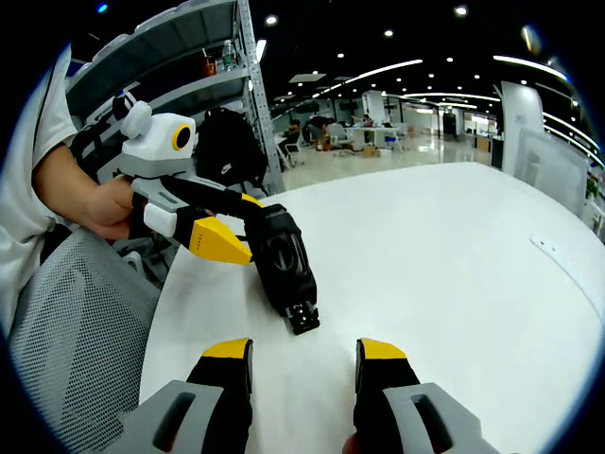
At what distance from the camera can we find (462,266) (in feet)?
0.605

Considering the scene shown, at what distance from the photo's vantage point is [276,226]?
18.2cm

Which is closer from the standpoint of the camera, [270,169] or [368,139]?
[270,169]

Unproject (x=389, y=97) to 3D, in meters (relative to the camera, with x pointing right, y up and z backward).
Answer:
(2.352, 3.977, -4.245)

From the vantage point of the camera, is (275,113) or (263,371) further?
(275,113)

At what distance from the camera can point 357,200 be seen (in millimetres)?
394

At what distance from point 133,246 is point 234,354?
148.4cm

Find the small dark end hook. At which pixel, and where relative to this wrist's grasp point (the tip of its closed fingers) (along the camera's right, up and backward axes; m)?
[302,318], offset (-0.007, -0.008, -0.041)

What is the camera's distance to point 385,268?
21.8 centimetres

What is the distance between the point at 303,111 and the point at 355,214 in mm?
5844

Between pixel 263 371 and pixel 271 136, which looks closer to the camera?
pixel 263 371

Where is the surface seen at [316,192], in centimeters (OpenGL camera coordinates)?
(2.4, 11.3, -47.8)

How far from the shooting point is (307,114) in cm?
495.5

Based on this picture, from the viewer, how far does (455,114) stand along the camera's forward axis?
11.853 feet

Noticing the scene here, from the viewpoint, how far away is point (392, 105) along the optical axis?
431.2 centimetres

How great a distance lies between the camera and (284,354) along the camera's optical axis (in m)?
0.150

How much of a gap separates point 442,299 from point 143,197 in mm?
299

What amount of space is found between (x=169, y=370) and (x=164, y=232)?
0.140 meters
